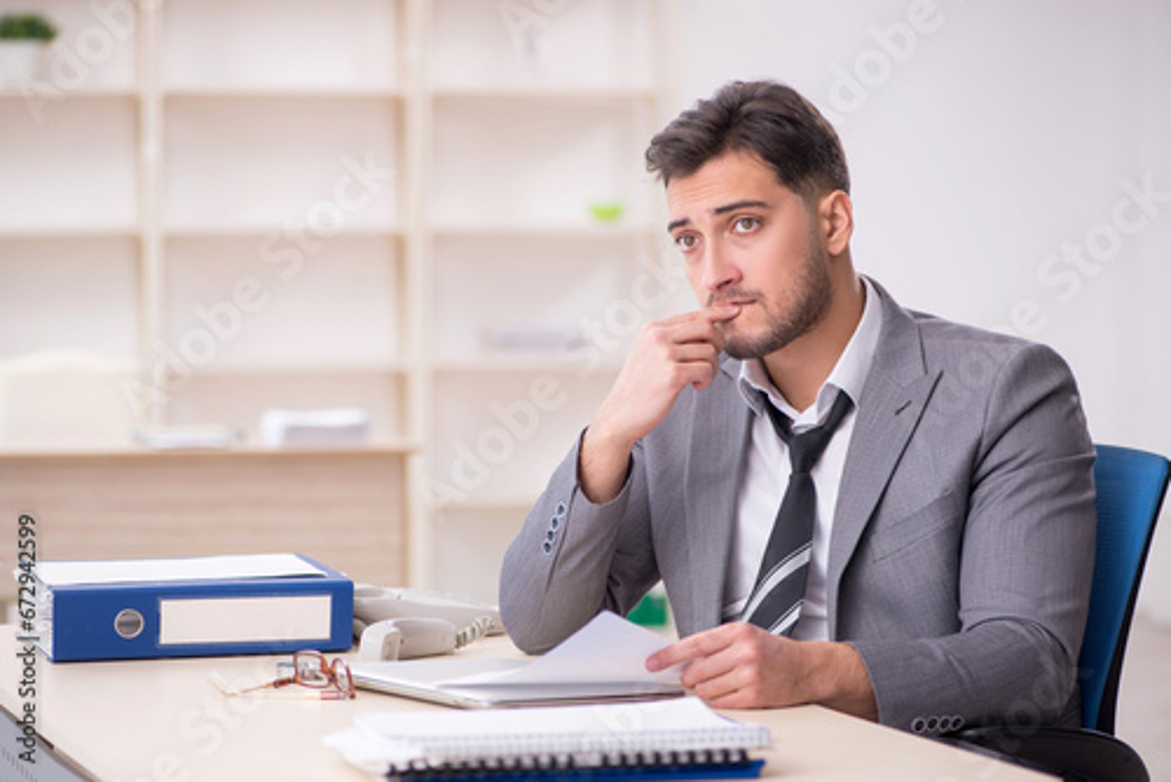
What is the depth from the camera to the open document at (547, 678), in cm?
259.7
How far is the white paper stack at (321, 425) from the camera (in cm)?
580.5
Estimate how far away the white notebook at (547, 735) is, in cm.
231.9
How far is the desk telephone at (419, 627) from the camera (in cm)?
300.9
